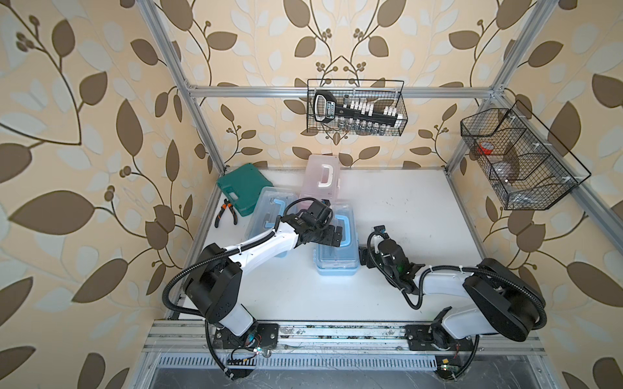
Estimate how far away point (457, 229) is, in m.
1.009
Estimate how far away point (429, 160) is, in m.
1.219
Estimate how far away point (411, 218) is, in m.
1.055
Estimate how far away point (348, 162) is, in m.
1.237
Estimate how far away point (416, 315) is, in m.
0.802
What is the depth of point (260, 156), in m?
1.203
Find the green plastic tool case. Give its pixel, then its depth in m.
(247, 182), 1.112 m
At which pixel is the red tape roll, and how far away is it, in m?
(485, 147), 0.820 m
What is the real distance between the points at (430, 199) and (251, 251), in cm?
89.8
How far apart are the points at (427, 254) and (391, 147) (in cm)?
51.9
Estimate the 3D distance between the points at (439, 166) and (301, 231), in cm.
97.5
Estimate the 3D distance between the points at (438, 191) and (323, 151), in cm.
58.4
